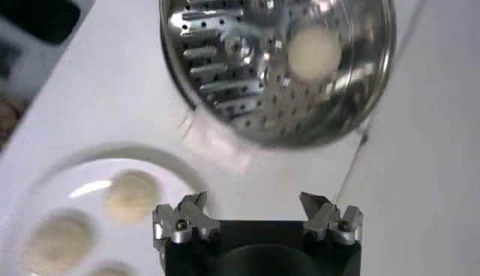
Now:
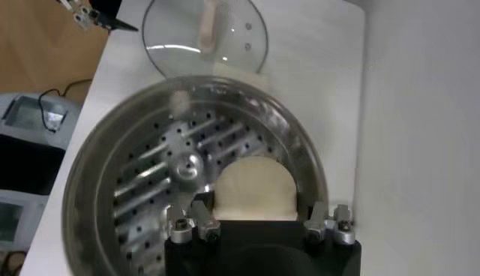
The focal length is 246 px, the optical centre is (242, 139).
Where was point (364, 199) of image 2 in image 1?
[392, 101]
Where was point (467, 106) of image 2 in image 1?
out of view
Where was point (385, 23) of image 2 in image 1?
out of view
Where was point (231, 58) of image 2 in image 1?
out of view
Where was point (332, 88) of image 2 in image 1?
out of view
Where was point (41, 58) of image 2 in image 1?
out of view
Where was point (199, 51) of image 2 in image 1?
out of view
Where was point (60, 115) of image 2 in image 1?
out of view
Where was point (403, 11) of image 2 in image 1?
out of view
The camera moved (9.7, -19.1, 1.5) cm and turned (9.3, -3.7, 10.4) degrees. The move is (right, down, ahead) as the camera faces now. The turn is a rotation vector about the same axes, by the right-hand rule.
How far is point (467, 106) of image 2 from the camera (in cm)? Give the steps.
Same point in image 1: out of view, so can't triangulate
Estimated depth: about 35.5 cm
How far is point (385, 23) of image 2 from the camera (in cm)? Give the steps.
Same point in image 1: out of view, so can't triangulate
Estimated depth: about 59.3 cm
